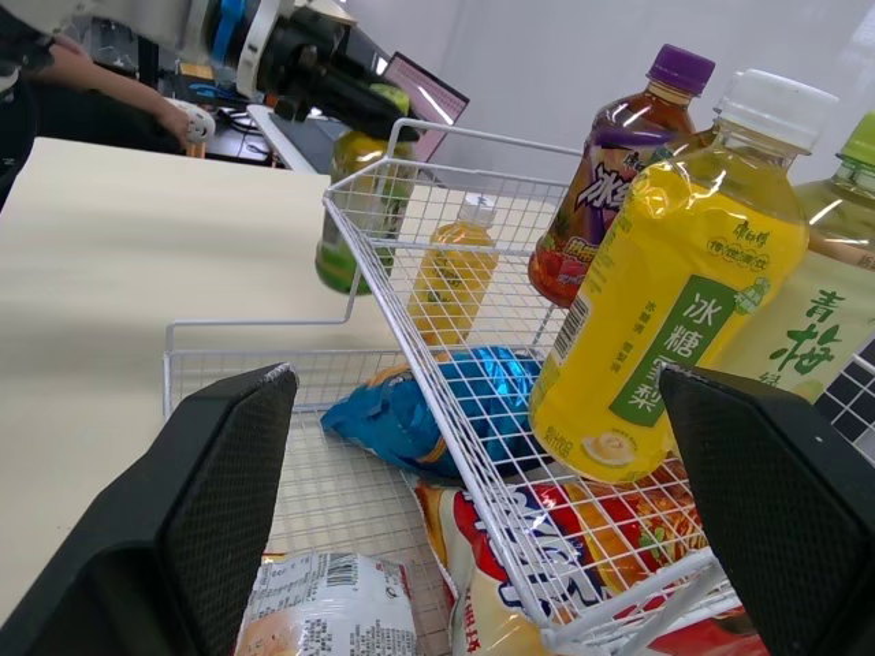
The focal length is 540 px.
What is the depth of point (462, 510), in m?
0.339
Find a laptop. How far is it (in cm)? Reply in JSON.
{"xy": [435, 105], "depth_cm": 117.7}
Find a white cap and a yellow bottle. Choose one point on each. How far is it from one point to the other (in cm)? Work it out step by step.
White cap: at (773, 105), depth ≈ 16.8 cm
Yellow bottle: at (706, 239), depth ≈ 17.2 cm
Offset across the image ≈ 4.6 cm
Depth offset = 17.2 - 16.8 = 0.4 cm
Total distance = √(offset across the image² + depth offset²) = √(4.6² + 0.4²) = 4.6 cm
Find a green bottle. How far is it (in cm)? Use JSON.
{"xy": [378, 215], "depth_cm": 36.2}
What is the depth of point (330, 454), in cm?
41.3
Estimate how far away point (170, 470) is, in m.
0.062
